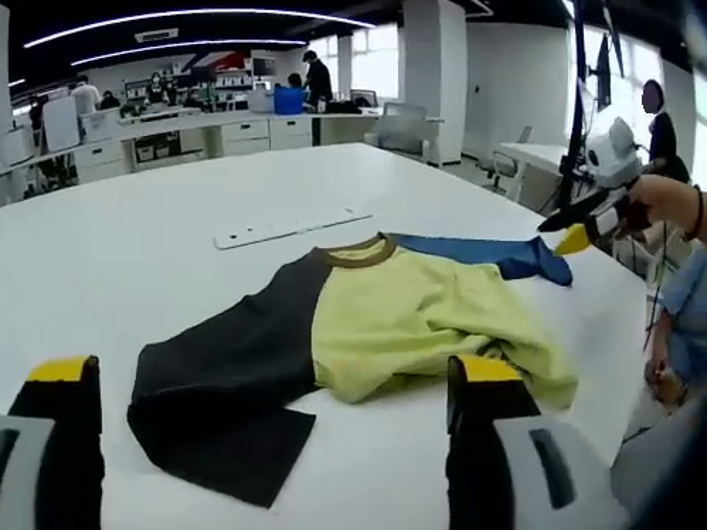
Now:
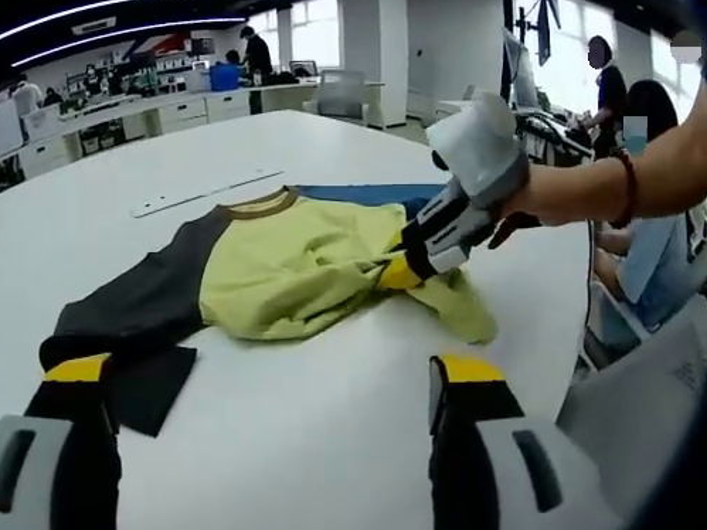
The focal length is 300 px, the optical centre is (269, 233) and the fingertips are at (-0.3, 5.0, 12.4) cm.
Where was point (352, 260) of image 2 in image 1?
[458, 324]
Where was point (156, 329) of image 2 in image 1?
[264, 386]
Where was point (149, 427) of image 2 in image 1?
[261, 498]
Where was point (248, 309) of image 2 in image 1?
[368, 373]
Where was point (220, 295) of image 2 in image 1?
[335, 353]
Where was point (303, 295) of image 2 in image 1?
[425, 363]
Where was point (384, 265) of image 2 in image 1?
[487, 332]
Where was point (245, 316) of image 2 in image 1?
[364, 380]
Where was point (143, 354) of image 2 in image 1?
[248, 414]
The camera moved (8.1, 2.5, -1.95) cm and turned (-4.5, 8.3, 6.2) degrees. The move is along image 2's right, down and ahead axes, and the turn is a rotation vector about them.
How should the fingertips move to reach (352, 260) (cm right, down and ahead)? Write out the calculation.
Same point in image 1: (458, 324)
Lens distortion: too large to triangulate
Depth ≈ 29.4 cm
Right of the camera ≈ 8.4 cm
Down from the camera ≈ 2.7 cm
From the fingertips = (right, down, depth) - fingertips = (8.4, 2.7, 29.4) - (-0.3, 5.0, 12.4) = (8.7, -2.3, 17.0) cm
Between the fingers? no
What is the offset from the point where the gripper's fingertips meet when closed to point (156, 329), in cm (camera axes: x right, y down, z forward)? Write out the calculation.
Same point in image 1: (264, 386)
Lens distortion: too large to triangulate
Depth ≈ 24.9 cm
Right of the camera ≈ -10.3 cm
Down from the camera ≈ 8.7 cm
From the fingertips = (right, down, depth) - fingertips = (-10.3, 8.7, 24.9) - (-0.3, 5.0, 12.4) = (-10.0, 3.7, 12.5) cm
Between the fingers? no
